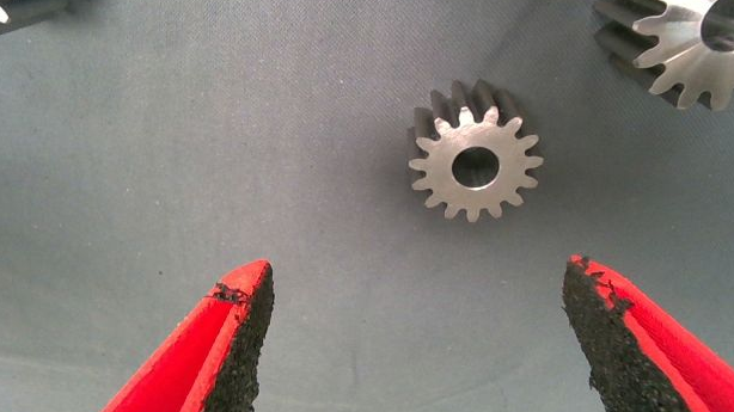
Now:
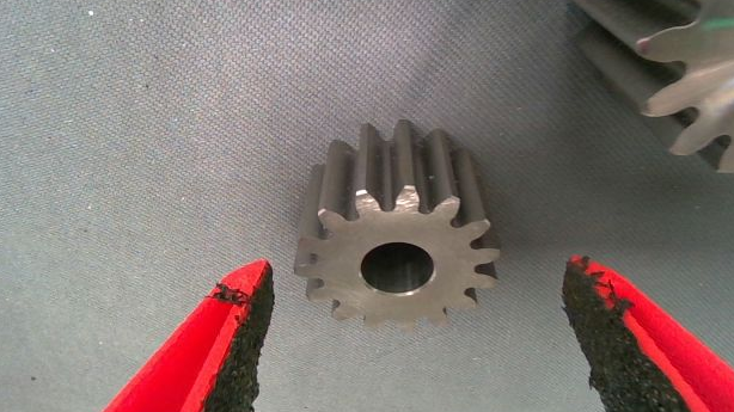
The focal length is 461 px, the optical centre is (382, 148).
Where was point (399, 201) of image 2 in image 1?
[486, 115]
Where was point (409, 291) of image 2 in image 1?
[480, 187]
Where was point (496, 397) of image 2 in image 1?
[515, 322]
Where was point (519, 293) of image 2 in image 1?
[542, 224]
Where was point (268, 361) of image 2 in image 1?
[345, 273]
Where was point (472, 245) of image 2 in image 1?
[526, 153]
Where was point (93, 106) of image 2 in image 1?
[281, 51]
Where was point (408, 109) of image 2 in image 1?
[485, 72]
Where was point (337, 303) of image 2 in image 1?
[431, 192]
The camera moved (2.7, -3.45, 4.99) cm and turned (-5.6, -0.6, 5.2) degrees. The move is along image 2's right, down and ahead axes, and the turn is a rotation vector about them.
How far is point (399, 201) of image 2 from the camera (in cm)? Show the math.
Same point in image 1: (486, 115)
Lens distortion: small
Without the rotation = (486, 115) rotated by (5.6, 0.6, -5.2) degrees = (487, 59)
Parallax in y = 59 - 201 = -142 px
Pixels from centre = 59 - 148 = -89 px
Depth = (focal length × move down - pixels from centre × move ahead) / parallax = (461 × (-3.45) - (-89) × 4.99) / (-142) = (-1590.45 - (-444.11)) / (-142) = -1146.34 / (-142) = 8.1 cm
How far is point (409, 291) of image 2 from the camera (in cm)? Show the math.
Same point in image 1: (480, 187)
Lens distortion: small
Without the rotation = (480, 187) rotated by (5.6, 0.6, -5.2) degrees = (486, 133)
Parallax in y = 133 - 291 = -158 px
Pixels from centre = 133 - 148 = -15 px
Depth = (focal length × move down - pixels from centre × move ahead) / parallax = (461 × (-3.45) - (-15) × 4.99) / (-158) = (-1590.45 - (-74.85)) / (-158) = -1515.6 / (-158) = 9.6 cm
